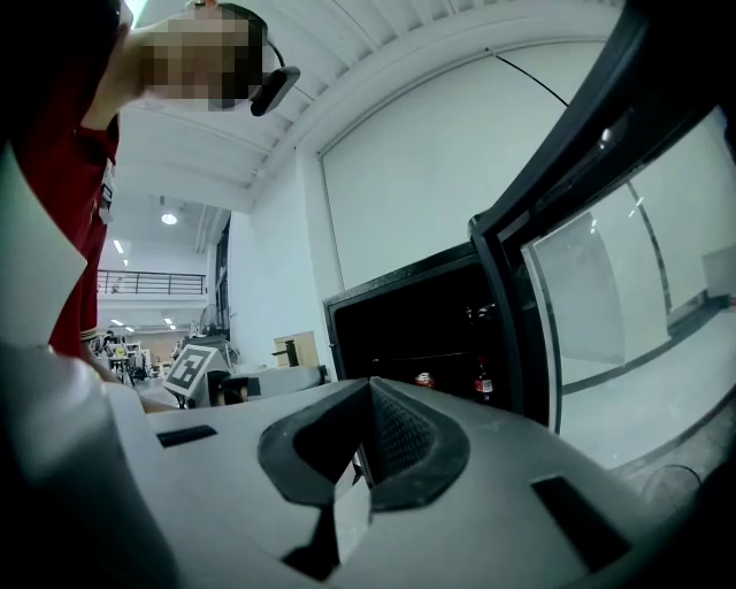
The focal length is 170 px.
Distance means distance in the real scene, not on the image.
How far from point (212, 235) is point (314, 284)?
6395 millimetres

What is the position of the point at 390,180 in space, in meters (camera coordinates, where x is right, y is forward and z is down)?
(0.139, 1.024, -0.735)

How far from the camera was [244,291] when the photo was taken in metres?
1.962

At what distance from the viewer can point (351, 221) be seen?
3.958 ft

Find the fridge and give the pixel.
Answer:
(415, 322)

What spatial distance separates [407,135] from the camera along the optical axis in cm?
94.3

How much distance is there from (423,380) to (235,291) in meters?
2.812

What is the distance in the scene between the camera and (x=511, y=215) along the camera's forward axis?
124 millimetres

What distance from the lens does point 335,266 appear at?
1240 mm

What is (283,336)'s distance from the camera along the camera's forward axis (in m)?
1.302

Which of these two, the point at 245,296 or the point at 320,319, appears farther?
the point at 245,296

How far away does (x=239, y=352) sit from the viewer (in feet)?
6.933

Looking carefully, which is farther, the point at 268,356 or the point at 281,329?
the point at 268,356

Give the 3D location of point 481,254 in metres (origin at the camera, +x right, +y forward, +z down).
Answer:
(0.128, 0.177, -0.042)

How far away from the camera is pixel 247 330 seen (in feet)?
6.135

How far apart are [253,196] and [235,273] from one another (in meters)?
1.183

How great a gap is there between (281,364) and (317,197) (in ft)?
4.473
